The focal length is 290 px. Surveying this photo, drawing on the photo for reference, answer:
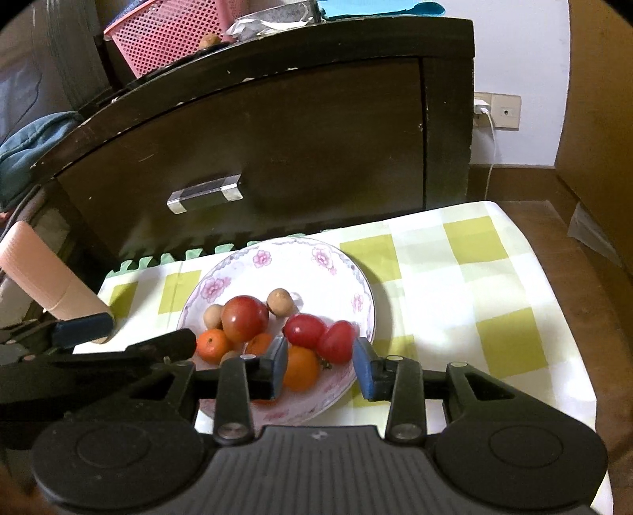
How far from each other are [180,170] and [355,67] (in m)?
0.201

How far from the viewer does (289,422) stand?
0.188m

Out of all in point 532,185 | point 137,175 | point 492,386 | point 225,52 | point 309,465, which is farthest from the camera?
point 532,185

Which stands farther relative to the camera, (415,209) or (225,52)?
(415,209)

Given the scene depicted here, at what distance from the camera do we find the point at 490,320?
21.9 centimetres

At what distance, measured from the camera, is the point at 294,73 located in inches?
7.77

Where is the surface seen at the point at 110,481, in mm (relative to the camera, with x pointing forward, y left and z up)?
(33, 38, -37)

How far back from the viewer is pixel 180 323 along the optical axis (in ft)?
0.845

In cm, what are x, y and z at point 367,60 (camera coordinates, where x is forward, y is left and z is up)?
(18.5, -3.8, 16.9)

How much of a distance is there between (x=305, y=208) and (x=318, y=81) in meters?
0.138

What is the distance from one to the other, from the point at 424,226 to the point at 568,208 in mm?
641

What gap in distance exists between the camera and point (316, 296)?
271 millimetres

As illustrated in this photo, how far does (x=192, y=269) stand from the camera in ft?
1.123

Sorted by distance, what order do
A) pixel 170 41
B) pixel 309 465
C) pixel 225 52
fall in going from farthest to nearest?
pixel 170 41 → pixel 225 52 → pixel 309 465

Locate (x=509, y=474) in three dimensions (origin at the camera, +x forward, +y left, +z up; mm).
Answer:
(37, -36, -38)

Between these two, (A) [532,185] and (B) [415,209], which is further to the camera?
(A) [532,185]

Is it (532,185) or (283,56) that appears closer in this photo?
(283,56)

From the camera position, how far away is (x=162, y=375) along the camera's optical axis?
0.079 metres

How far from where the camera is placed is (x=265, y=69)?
192 mm

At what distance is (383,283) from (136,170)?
29.2 cm

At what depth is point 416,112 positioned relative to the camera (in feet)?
0.711

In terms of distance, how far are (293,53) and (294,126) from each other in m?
0.069

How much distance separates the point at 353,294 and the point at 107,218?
34.2 cm
